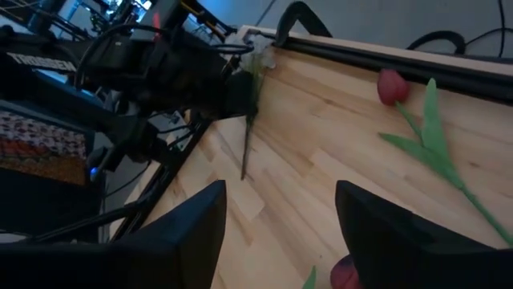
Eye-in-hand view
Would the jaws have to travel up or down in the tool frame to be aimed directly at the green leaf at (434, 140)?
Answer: down
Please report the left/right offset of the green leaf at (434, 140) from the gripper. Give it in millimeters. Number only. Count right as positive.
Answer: 170
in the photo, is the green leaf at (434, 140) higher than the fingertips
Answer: yes
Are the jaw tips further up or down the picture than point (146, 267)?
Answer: up
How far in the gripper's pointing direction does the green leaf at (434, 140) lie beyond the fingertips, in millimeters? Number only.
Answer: 156
